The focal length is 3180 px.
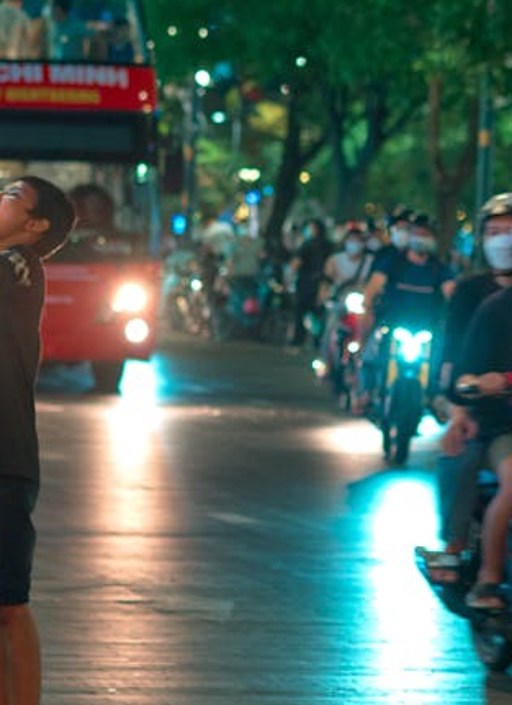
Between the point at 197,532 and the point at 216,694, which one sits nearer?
the point at 216,694

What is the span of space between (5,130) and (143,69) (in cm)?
176

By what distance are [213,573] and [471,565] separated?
3.01 metres

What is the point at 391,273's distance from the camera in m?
23.6

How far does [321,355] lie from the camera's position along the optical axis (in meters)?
33.0

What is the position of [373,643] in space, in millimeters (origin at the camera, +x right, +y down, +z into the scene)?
(481, 1189, 13098)

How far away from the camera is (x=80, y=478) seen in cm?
2105

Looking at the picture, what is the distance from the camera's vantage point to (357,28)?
2117 inches

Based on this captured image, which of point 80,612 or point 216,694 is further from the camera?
point 80,612

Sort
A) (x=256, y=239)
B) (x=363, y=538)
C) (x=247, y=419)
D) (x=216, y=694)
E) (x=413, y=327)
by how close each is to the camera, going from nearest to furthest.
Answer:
1. (x=216, y=694)
2. (x=363, y=538)
3. (x=413, y=327)
4. (x=247, y=419)
5. (x=256, y=239)

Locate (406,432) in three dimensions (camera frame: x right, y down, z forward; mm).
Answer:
(1119, 595, 23740)

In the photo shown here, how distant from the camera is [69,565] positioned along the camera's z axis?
1560 centimetres

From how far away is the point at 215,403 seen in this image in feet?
104

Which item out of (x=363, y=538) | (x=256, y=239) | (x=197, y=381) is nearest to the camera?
(x=363, y=538)

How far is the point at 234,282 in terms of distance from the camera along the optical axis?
4899 centimetres

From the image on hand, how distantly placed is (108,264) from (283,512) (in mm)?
12518

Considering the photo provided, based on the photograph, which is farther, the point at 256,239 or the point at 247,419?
the point at 256,239

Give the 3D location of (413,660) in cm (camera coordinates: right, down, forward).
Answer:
(62, 121, 1266)

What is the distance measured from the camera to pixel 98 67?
31.6m

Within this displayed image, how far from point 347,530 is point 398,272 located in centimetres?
565

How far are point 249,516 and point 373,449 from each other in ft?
22.1

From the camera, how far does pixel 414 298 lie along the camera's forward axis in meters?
23.4

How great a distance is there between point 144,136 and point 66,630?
61.6 ft
